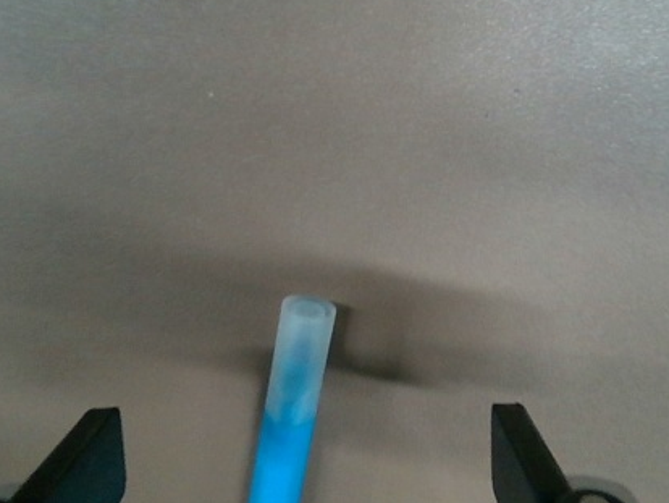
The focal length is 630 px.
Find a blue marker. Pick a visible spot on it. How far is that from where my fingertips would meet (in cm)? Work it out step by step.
Where the fingertips would meet: pixel (308, 416), depth ≈ 16.4 cm
Blue marker: pixel (283, 437), depth ≈ 18.1 cm
Forward = object depth - fingertip depth = 18.1 - 16.4 = 1.7 cm
Right of the fingertips ≈ -0.8 cm
Down from the fingertips ≈ 1.2 cm
Distance = sqrt(forward^2 + right^2 + down^2) = sqrt(1.7^2 + (-0.8)^2 + 1.2^2) = 2.2 cm
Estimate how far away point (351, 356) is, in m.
0.185
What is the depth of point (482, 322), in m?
0.179
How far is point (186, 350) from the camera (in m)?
0.188
